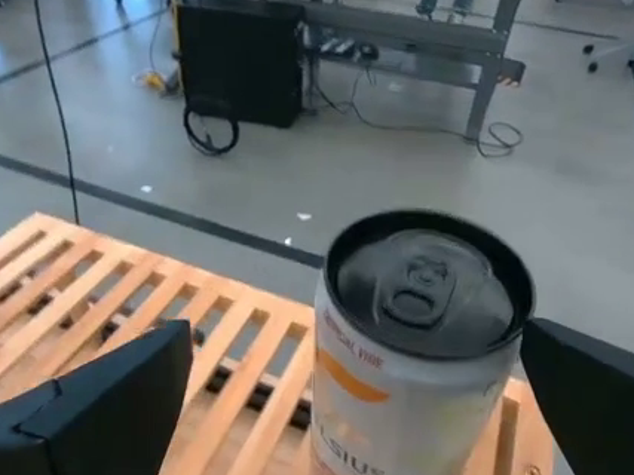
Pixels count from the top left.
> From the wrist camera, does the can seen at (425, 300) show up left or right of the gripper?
right
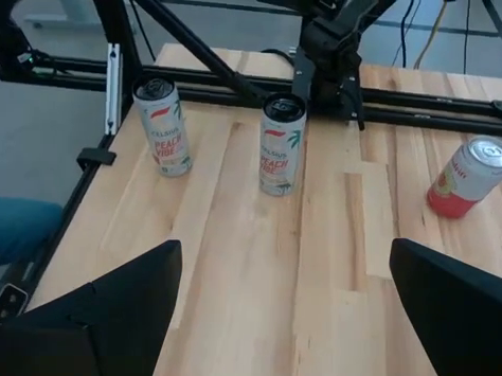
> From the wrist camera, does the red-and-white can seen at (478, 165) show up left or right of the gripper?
right
